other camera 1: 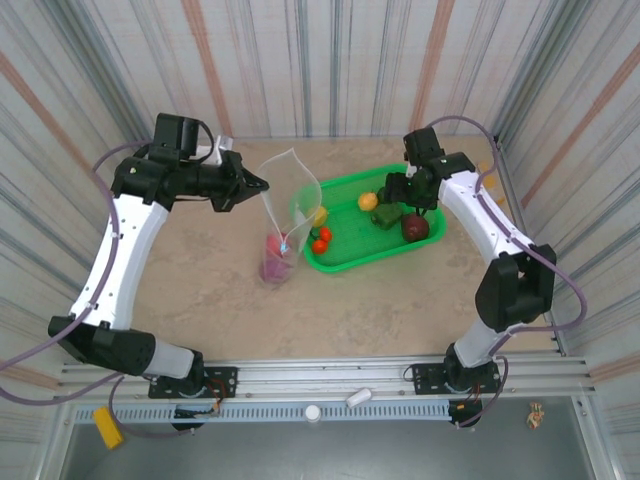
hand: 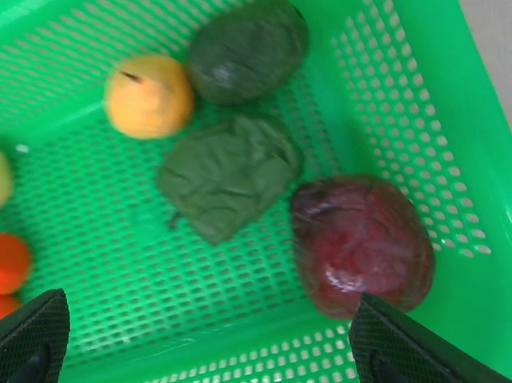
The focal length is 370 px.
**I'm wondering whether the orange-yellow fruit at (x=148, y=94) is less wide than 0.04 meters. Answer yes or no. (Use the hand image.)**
No

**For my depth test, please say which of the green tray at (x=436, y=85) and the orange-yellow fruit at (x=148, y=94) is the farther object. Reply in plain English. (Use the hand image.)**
The orange-yellow fruit is farther.

